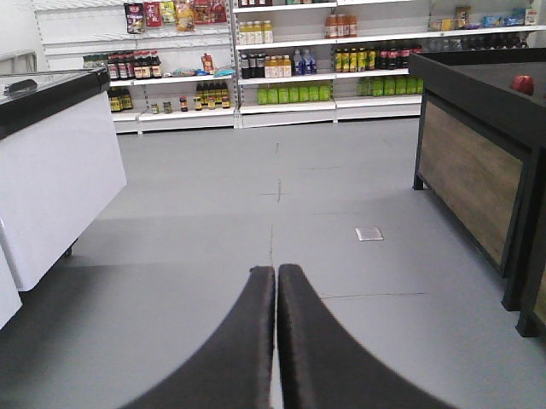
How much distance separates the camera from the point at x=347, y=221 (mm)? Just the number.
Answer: 2163
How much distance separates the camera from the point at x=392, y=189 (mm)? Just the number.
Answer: 2487
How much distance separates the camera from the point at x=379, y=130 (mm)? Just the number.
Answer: 3607
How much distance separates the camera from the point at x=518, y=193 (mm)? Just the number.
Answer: 1366
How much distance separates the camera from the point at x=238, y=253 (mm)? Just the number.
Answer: 1947
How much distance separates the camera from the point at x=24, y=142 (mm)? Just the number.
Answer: 1207
